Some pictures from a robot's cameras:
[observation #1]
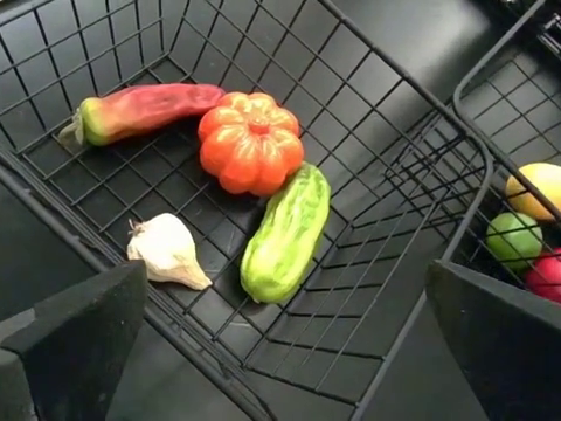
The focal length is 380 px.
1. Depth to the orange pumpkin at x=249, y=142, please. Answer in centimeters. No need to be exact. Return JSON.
{"result_cm": 27}
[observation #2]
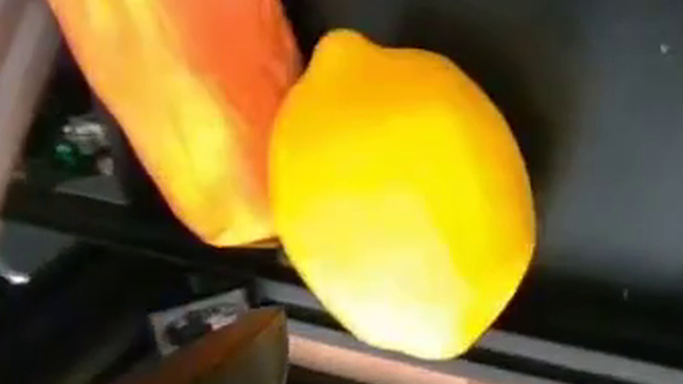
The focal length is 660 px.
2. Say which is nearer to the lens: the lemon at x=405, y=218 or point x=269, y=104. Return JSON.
{"result": "lemon at x=405, y=218"}
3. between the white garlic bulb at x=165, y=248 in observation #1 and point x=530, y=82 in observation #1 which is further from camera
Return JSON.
{"result": "point x=530, y=82 in observation #1"}
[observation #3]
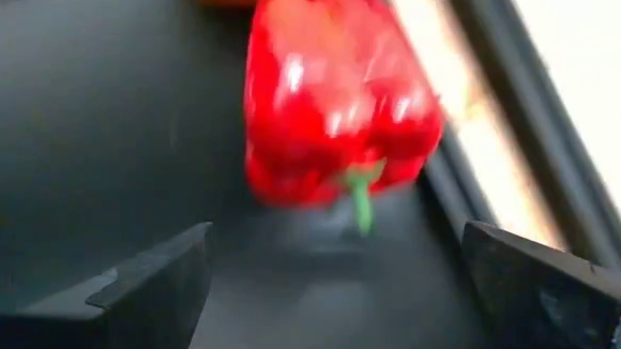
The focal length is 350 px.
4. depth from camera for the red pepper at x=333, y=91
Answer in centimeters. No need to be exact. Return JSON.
{"result_cm": 10}
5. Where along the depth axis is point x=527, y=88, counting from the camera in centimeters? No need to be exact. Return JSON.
{"result_cm": 16}
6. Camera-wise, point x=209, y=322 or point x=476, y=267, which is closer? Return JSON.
{"result": "point x=476, y=267"}
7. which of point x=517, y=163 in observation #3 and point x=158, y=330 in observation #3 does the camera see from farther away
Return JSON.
{"result": "point x=517, y=163 in observation #3"}
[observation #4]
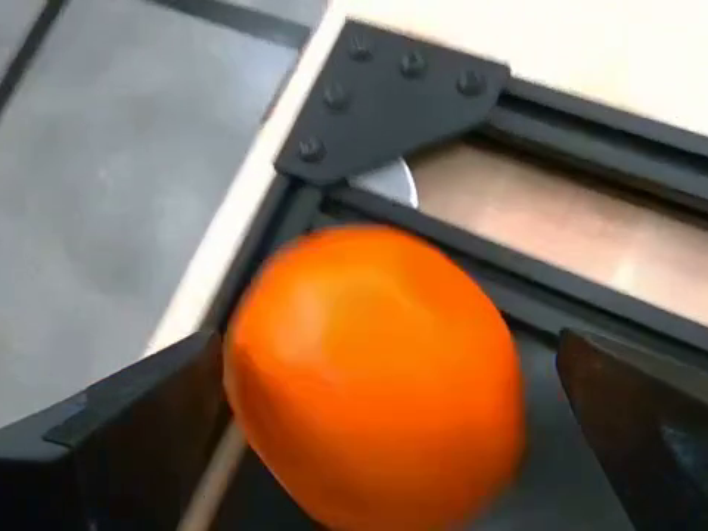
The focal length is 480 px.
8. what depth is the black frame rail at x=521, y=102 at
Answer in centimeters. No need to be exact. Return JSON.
{"result_cm": 16}
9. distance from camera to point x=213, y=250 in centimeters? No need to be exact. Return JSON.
{"result_cm": 19}
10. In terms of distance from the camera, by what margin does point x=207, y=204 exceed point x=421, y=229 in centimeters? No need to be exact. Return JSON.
{"result_cm": 99}
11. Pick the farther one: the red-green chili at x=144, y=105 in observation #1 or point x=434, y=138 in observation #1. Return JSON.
{"result": "point x=434, y=138 in observation #1"}
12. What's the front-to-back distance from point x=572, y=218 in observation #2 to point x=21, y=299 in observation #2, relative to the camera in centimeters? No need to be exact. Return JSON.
{"result_cm": 4}
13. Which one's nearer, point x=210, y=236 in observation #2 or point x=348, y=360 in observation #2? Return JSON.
{"result": "point x=210, y=236 in observation #2"}
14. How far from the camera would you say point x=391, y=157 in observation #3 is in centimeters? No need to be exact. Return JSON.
{"result_cm": 12}
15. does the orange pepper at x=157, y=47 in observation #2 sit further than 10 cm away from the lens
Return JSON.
{"result": true}
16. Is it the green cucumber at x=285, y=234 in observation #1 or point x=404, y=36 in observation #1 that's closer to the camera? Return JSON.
{"result": "green cucumber at x=285, y=234 in observation #1"}
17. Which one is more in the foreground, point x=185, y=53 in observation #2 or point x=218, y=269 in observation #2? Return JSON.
{"result": "point x=185, y=53 in observation #2"}
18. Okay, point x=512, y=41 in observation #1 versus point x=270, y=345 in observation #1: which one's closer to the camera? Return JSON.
{"result": "point x=270, y=345 in observation #1"}
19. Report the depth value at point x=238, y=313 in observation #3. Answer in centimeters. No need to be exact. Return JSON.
{"result_cm": 16}
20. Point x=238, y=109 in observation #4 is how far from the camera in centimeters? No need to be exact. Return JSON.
{"result_cm": 119}
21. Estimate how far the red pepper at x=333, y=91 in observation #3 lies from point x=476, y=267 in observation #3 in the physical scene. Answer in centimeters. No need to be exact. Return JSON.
{"result_cm": 7}
